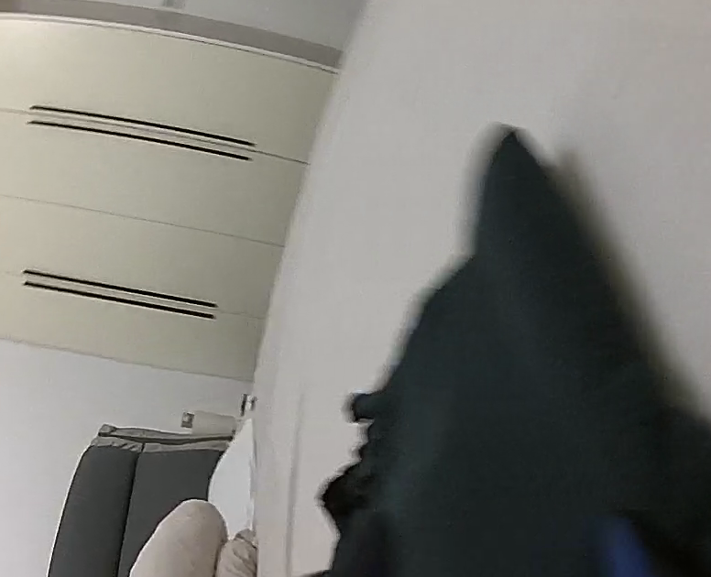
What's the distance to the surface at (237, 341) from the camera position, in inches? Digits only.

107.5

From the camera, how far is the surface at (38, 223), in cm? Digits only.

230.0

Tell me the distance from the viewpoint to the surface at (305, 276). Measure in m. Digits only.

0.907

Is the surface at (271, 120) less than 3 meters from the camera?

yes

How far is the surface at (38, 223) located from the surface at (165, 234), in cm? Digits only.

63.9

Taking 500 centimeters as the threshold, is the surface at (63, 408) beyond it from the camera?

no

